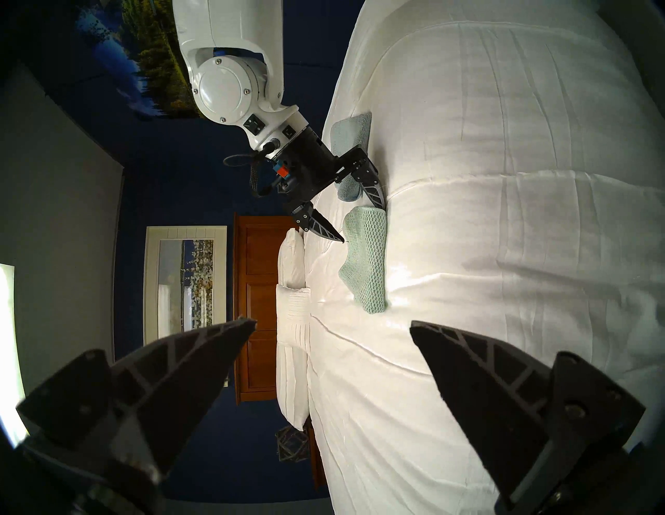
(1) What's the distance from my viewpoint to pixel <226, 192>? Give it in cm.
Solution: Estimated at 225.9 cm.
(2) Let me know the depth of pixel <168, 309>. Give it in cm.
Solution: Somewhere near 210.3 cm.
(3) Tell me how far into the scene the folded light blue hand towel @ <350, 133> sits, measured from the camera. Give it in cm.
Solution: It's about 43.5 cm away.
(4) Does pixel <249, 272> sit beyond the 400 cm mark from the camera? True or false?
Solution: False.
